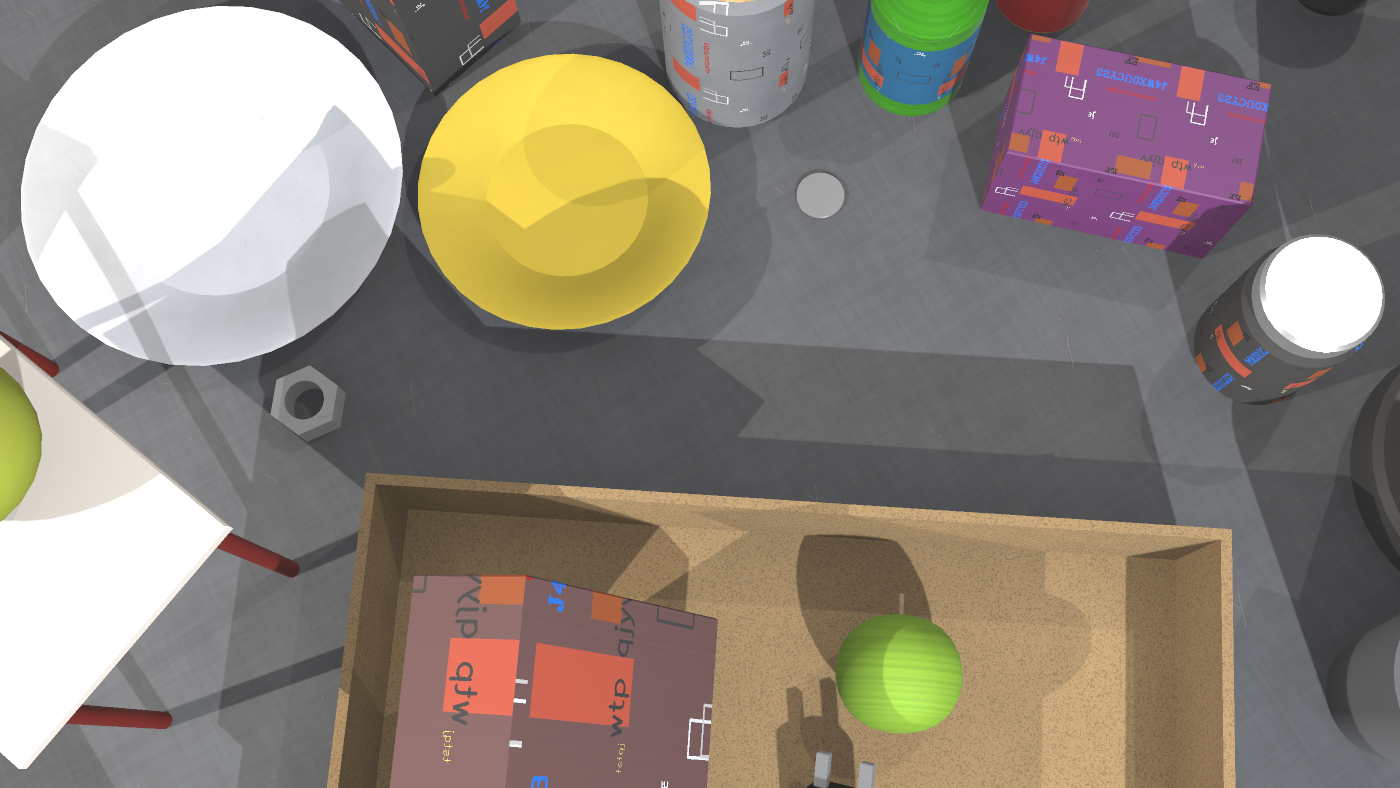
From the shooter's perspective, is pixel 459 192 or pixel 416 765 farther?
pixel 459 192

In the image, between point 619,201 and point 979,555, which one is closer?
point 979,555

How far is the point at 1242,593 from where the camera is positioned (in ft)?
2.463

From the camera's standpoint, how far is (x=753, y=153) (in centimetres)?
81.3

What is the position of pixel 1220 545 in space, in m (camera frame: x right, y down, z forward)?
(0.237, 0.069, 0.682)

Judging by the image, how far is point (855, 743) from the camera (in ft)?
2.411

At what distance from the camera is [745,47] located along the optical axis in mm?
720

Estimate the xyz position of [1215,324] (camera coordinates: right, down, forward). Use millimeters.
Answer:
(255, -34, 740)

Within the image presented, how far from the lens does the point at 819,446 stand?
30.46 inches

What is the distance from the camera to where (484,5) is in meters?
0.790

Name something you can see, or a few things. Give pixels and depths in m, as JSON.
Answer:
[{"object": "plate", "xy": [211, 185], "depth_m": 0.812}]

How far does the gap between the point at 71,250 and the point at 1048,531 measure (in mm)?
524

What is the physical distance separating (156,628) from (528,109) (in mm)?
333

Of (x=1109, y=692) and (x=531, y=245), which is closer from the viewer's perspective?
(x=1109, y=692)

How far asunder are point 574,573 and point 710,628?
83mm

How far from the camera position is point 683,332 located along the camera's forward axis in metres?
0.790

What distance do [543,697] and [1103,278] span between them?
383 mm

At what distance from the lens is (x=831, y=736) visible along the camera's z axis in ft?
2.414
